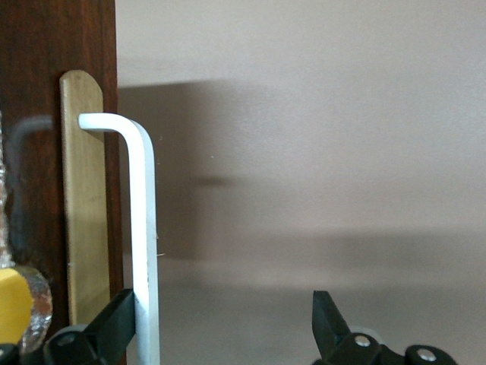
Operator: Exercise: find the lateral displacement from the fingertips to the handle bar at pixel (145,243). (Unit: m) A rough figure will do.
Robot: 0.03 m left
Operator: Give the vertical distance between the gripper's pointing direction and the handle bar at pixel (145,243) in the hand-mounted camera view. (Unit: m) A rough figure will do.
Robot: 0.04 m up
